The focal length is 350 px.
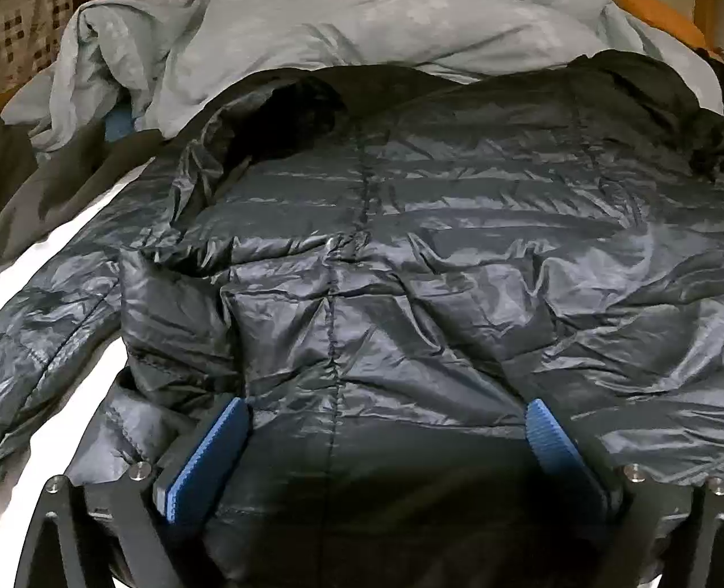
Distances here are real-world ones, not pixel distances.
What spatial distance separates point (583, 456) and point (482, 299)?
7.2 centimetres

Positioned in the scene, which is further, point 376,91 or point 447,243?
point 376,91

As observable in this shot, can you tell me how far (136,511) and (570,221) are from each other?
0.212 m

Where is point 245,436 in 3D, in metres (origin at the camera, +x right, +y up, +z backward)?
(-0.039, -0.047, -0.105)

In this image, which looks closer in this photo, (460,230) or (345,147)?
(460,230)

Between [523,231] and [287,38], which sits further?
[287,38]

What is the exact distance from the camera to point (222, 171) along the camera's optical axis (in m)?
0.216

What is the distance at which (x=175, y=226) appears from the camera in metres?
0.178

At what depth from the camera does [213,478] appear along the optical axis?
0.263 ft

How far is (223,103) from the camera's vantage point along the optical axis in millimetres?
293

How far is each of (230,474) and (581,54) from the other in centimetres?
57.9

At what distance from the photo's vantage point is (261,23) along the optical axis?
41.6 centimetres

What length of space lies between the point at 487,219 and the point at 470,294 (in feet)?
0.182

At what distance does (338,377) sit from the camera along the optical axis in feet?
0.385

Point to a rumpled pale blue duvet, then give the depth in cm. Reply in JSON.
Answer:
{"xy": [386, 11], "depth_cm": 36.8}

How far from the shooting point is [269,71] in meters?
0.314

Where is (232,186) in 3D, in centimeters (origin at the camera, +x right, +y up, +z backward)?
(-8.8, 7.2, -21.6)

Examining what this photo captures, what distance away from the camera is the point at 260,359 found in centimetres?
12.6
